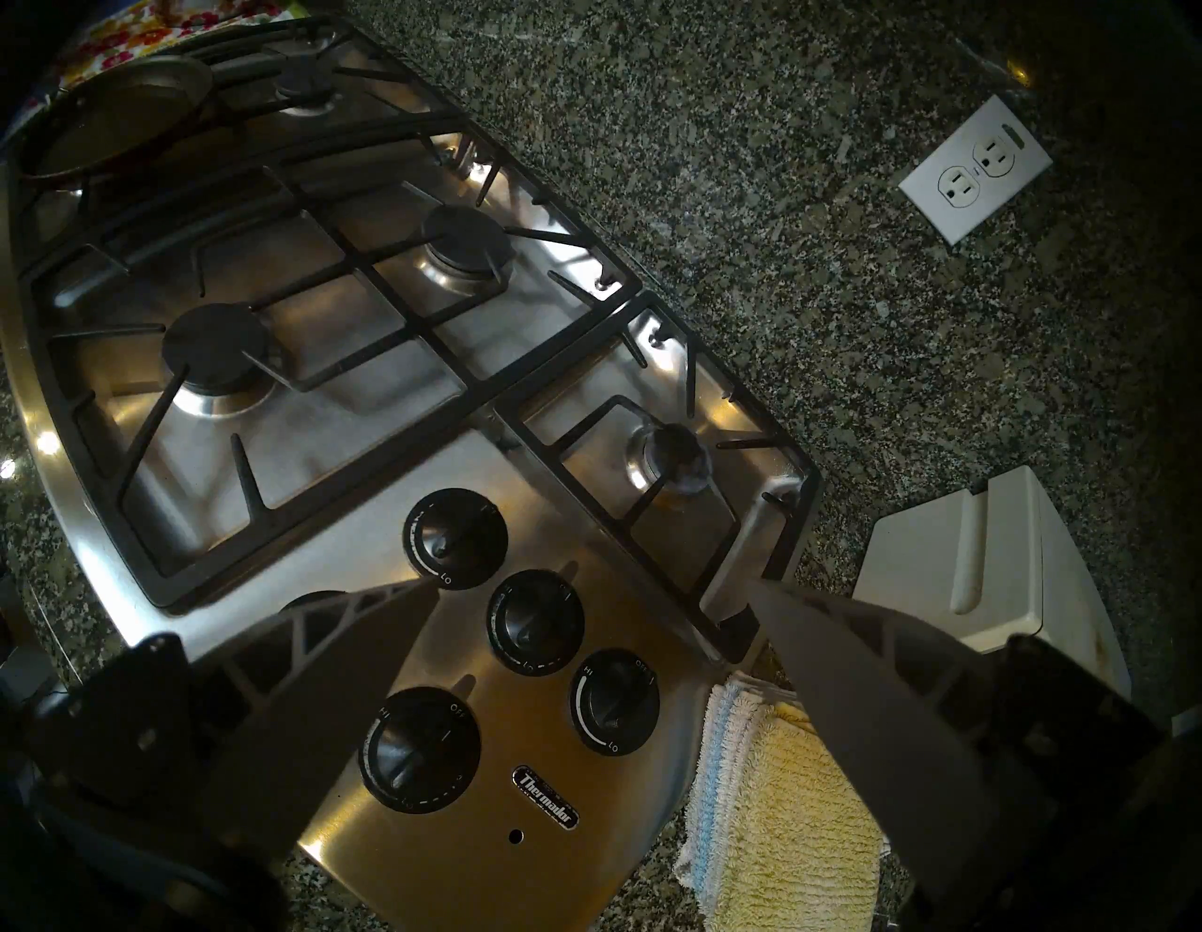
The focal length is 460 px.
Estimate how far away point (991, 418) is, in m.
0.386
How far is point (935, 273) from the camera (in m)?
0.354
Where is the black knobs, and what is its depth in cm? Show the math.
Location: (534, 618)
Edges: (535, 569), (535, 676)
Size in pixels = 676 - 569 = 107 px
Real size ≈ 6.8 cm
Depth = focal length · real size / size in pixels = 460 · 6.8 / 107 = 29.2 cm
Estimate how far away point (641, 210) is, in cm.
49.0
